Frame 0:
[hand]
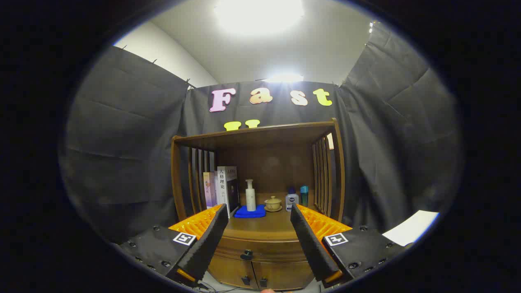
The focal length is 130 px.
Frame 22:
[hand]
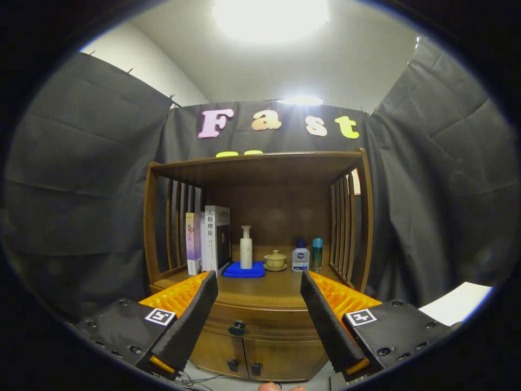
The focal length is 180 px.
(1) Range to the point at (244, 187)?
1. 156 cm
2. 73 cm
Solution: 2
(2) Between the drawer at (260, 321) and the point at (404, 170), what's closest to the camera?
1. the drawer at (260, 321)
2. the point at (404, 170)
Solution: 1
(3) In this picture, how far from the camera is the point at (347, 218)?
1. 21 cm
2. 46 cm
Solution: 2
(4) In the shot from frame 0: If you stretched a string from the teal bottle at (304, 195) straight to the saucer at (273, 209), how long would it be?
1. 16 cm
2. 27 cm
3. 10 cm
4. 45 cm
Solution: 1
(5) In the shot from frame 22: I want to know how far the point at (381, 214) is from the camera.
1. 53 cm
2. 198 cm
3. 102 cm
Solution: 3
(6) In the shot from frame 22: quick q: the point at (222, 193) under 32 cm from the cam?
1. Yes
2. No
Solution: 2
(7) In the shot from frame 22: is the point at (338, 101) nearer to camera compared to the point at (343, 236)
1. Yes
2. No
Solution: 2
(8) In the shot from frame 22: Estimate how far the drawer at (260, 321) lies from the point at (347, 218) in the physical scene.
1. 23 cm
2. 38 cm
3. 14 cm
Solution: 2
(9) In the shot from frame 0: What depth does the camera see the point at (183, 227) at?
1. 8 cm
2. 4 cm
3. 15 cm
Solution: 1
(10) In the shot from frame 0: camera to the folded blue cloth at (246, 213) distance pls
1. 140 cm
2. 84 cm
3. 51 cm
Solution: 3
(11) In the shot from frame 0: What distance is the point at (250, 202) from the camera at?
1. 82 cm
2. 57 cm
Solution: 2
